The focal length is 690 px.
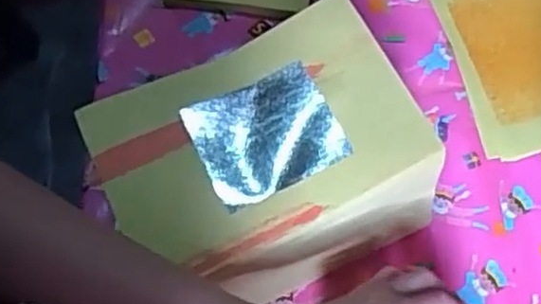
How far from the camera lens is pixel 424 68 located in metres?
0.705

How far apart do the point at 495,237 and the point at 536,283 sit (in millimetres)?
55

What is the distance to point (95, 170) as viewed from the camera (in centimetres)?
51.2

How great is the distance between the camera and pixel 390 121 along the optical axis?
1.630 feet

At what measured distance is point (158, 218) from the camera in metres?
0.513

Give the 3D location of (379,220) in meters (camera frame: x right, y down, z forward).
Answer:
(0.089, 0.055, 0.554)

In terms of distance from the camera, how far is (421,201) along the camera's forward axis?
0.552 m

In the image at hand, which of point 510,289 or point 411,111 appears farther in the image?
point 510,289

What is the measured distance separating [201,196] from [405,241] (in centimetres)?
22.1

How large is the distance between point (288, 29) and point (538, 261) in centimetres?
31.7

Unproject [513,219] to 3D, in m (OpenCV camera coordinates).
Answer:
(0.231, 0.064, 0.635)

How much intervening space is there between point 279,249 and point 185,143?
104 millimetres

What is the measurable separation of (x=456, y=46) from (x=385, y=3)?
0.095 meters

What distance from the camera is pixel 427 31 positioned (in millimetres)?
723

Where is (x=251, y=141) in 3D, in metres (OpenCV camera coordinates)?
(-0.013, -0.008, 0.513)

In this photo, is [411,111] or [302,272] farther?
[302,272]

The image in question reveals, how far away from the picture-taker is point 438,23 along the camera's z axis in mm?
727

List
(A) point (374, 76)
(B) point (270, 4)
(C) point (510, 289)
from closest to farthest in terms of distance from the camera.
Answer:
(A) point (374, 76) < (C) point (510, 289) < (B) point (270, 4)

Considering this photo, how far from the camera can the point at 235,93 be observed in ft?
1.745

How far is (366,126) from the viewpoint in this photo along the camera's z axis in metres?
0.502

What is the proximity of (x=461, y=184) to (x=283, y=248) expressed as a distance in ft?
0.774

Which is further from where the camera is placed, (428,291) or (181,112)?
(181,112)

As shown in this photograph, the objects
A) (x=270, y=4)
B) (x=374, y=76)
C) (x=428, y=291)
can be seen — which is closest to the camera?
(x=428, y=291)
